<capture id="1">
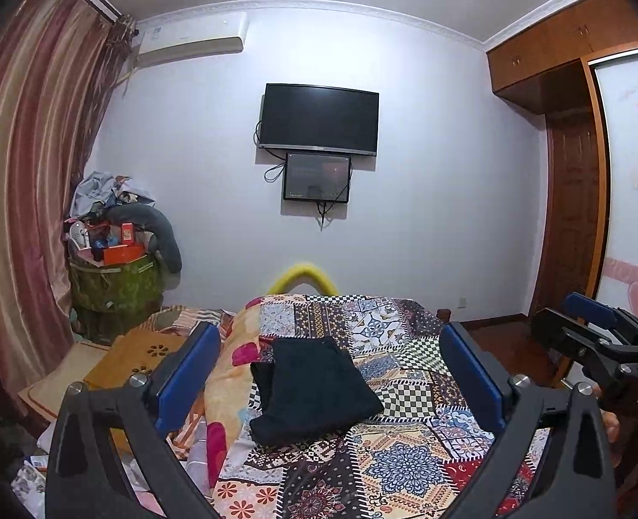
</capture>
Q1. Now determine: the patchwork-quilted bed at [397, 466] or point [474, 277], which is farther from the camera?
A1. Point [474, 277] is further away.

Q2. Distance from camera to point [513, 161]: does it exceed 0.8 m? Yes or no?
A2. yes

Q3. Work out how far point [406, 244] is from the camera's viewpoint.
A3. 1.76 m from the camera.

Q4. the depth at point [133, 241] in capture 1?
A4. Maybe 1.27 m.

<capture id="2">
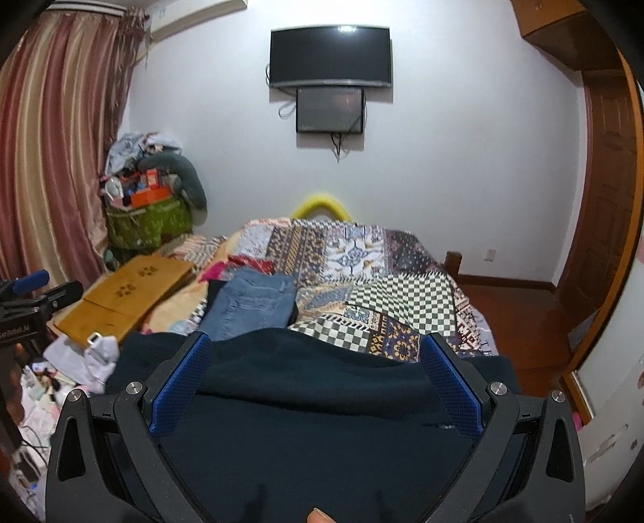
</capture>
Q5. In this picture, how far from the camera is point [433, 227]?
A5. Its depth is about 1.53 m.

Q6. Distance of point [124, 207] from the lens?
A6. Approximately 1.27 m.

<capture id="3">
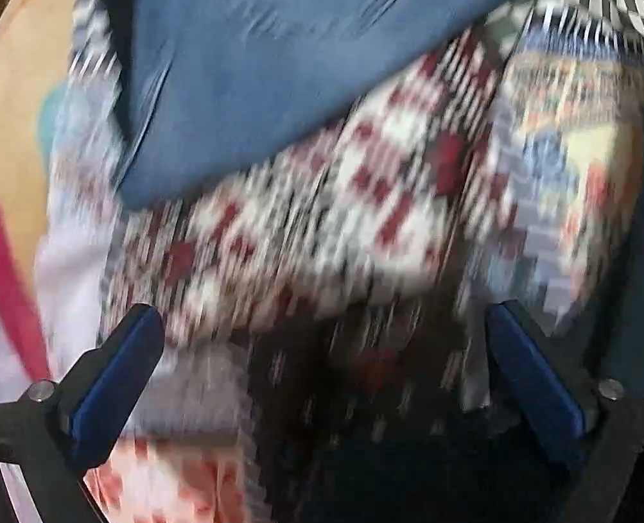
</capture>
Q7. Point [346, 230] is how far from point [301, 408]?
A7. 0.07 m

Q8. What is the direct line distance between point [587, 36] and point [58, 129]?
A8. About 0.29 m apart.

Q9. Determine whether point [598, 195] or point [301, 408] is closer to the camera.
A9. Point [598, 195].

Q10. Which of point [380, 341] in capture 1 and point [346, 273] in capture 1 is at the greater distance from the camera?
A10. My answer is point [346, 273] in capture 1.

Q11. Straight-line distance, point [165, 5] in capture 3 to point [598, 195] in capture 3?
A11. 0.23 m or so.

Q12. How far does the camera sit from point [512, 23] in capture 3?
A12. About 0.13 m.

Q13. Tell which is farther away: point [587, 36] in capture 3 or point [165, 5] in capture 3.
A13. Point [165, 5] in capture 3, by depth.

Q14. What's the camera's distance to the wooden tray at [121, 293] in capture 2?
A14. Its depth is about 0.65 m.

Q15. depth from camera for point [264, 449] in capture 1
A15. Close to 0.43 m.

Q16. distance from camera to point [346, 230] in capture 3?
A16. Close to 0.15 m.

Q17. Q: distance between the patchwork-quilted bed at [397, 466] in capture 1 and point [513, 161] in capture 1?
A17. approx 2.36 m

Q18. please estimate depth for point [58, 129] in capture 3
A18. About 0.19 m.

